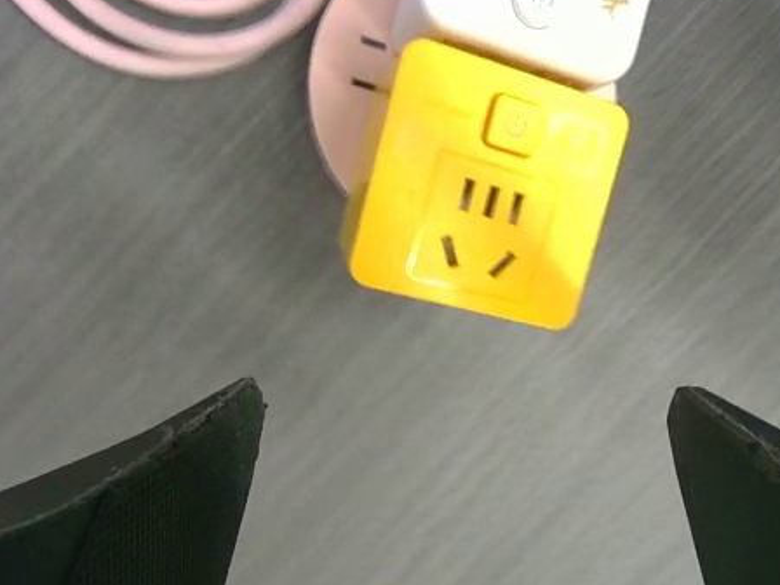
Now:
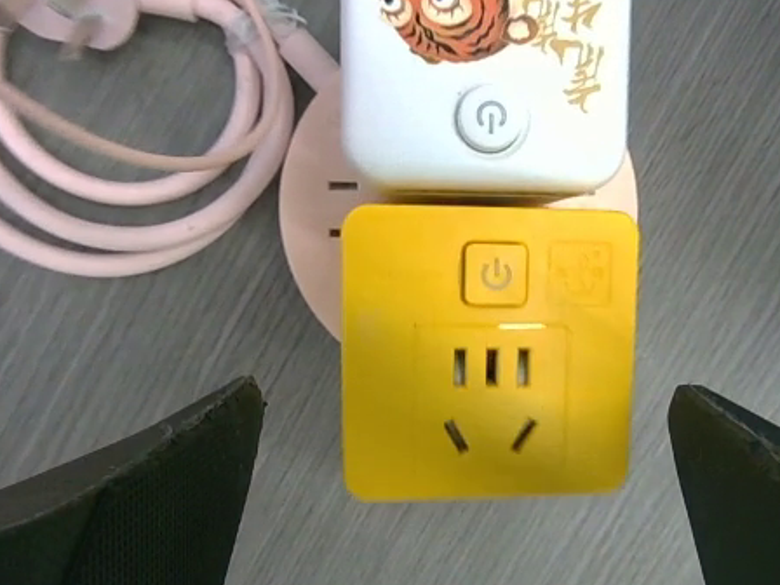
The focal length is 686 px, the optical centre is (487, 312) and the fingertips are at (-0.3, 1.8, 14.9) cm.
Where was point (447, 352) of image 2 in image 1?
[459, 179]
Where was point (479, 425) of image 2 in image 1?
[469, 247]
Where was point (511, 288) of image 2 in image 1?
[522, 140]
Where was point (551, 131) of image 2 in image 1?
[582, 25]
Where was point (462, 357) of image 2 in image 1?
[470, 187]
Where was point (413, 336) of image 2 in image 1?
[436, 158]
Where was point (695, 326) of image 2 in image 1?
[626, 257]
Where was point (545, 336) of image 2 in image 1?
[539, 188]
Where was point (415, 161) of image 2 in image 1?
[472, 17]
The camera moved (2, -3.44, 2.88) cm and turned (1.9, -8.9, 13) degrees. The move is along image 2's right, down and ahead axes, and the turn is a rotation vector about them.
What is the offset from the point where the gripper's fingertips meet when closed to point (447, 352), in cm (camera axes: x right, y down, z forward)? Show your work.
In image 1: (459, 179)
Lens distortion: small
With the camera's turn undone = (459, 179) rotated by (-1.9, 8.9, -13) degrees = (538, 200)
Disparity in y = 200 - 352 = -152 px
Pixels from centre = 200 - 312 = -112 px
Depth = (focal length · move down - pixels from centre · move ahead) / disparity = (686 · (-3.44) - (-112) · 2.88) / (-152) = (-2359.84 - (-322.56)) / (-152) = -2037.28 / (-152) = 13.4 cm
Right of the camera = (x - centre x) · depth / focal length = (447 - 487) · 13.4 / 686 = -0.8 cm
Down from the camera = (y - centre y) · depth / focal length = (352 - 312) · 13.4 / 686 = 0.8 cm
Offset = (right, down, depth) - fingertips = (-0.8, 0.8, 13.4) - (-0.3, 1.8, 14.9) = (-0.5, -1.0, -1.5) cm
Would closing now pinch that exact spot? no
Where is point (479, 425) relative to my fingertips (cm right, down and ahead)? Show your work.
In image 1: (469, 247)
Lens distortion: small
With the camera's turn undone = (469, 247) rotated by (-1.9, 8.9, -13) degrees = (563, 263)
Disparity in y = 263 - 425 = -162 px
Pixels from centre = 263 - 312 = -49 px
Depth = (focal length · move down - pixels from centre · move ahead) / disparity = (686 · (-3.44) - (-49) · 2.88) / (-162) = (-2359.84 - (-141.12)) / (-162) = -2218.72 / (-162) = 13.7 cm
Right of the camera = (x - centre x) · depth / focal length = (479 - 487) · 13.7 / 686 = -0.2 cm
Down from the camera = (y - centre y) · depth / focal length = (425 - 312) · 13.7 / 686 = 2.3 cm
Offset = (right, down, depth) - fingertips = (-0.2, 2.3, 13.7) - (-0.3, 1.8, 14.9) = (0.1, 0.5, -1.2) cm
Would closing now pinch that exact spot? yes
